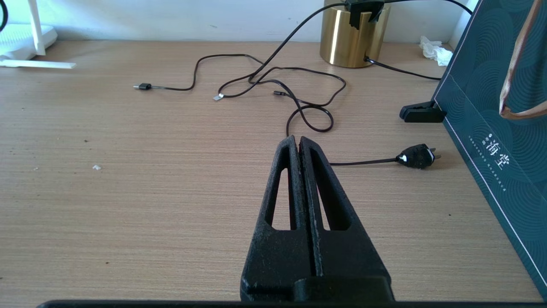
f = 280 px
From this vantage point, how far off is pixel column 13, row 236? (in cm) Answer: 29.8 centimeters
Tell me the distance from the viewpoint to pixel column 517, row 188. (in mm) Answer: 293 millimeters
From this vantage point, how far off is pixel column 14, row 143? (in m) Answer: 0.396 meters
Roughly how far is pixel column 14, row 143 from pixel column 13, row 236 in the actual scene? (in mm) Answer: 170 millimeters
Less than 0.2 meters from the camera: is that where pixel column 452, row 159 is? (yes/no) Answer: No
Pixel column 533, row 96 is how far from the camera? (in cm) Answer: 27.5 centimeters
